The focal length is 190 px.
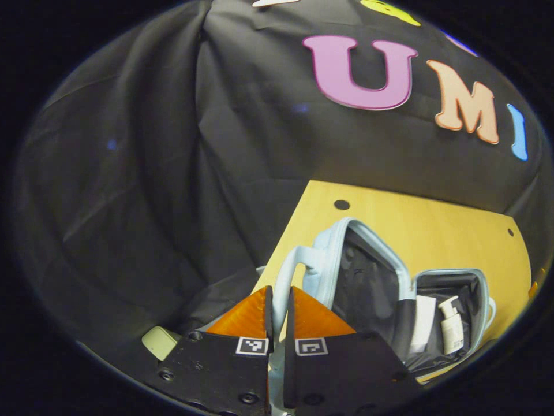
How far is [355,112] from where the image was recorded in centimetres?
47.7

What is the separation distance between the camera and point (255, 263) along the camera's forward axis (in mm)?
1140

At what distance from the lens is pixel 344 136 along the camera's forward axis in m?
0.553

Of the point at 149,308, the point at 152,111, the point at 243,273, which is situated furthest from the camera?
the point at 243,273

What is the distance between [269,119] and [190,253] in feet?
2.278

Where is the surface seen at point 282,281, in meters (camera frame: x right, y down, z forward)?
(0.004, 0.065, 0.134)

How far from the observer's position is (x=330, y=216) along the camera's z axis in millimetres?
568

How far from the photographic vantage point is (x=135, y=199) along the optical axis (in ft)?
1.443

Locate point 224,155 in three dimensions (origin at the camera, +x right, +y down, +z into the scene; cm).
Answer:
(-22.1, -25.2, 72.8)

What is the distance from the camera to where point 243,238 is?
101.3 cm

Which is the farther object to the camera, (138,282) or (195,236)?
(195,236)

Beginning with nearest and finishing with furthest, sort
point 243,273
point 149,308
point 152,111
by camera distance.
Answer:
point 152,111 → point 149,308 → point 243,273

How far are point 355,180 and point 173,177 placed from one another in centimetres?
67.7

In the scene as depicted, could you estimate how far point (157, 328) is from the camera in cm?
53.9

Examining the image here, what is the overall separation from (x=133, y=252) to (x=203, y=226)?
358mm

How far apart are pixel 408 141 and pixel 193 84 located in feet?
2.614

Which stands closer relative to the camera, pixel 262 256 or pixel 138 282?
pixel 138 282

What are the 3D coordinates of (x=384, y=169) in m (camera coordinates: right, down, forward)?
(0.389, -0.163, 0.576)

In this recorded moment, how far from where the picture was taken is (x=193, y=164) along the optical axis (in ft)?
2.087

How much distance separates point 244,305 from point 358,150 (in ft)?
2.076

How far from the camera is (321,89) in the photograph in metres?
0.460

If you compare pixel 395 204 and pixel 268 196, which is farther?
pixel 268 196

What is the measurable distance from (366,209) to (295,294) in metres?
0.539
